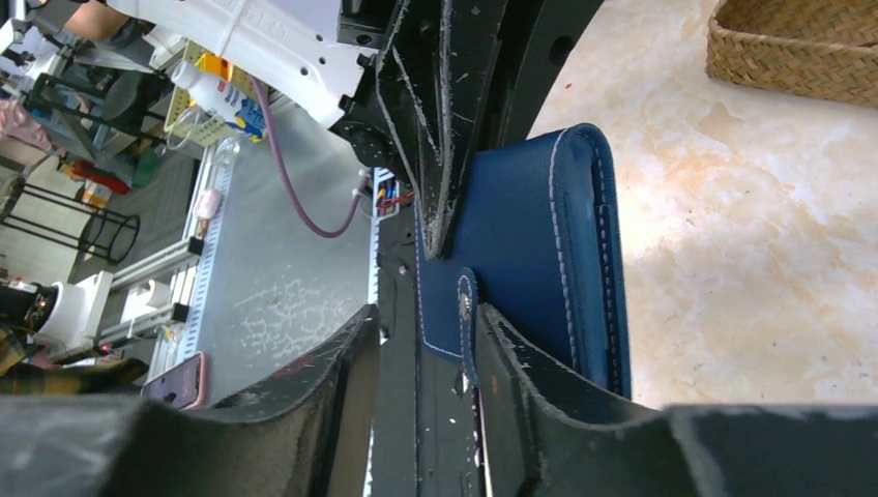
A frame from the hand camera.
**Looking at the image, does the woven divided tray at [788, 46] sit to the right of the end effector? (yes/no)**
yes

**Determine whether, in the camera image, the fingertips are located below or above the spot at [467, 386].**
above

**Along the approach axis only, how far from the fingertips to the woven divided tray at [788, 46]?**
0.225 metres

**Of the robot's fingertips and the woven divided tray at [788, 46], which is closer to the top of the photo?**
the woven divided tray at [788, 46]

